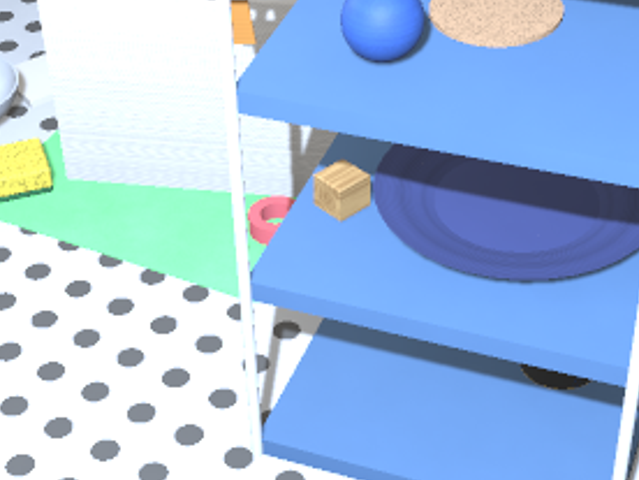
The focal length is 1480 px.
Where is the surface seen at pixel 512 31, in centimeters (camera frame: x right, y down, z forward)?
(13.3, -14.4, 103.9)

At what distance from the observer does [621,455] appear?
3.503ft

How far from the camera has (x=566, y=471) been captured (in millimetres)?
1175

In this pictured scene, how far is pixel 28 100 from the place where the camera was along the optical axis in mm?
1631

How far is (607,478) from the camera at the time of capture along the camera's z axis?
1.168 metres

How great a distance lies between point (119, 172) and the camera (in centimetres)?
150.9

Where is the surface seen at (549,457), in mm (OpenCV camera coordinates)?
(182, 173, 1187)

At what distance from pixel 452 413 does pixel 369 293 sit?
0.186 metres

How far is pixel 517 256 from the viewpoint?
1.108 meters

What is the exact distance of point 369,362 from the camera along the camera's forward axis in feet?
4.188

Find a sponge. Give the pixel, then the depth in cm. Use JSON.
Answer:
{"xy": [1, 175], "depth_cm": 148.5}

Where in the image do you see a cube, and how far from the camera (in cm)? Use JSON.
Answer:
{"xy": [341, 188], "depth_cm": 113.9}

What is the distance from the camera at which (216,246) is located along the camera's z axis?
1.432 m

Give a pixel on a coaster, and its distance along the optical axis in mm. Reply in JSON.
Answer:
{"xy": [496, 10], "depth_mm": 1062}
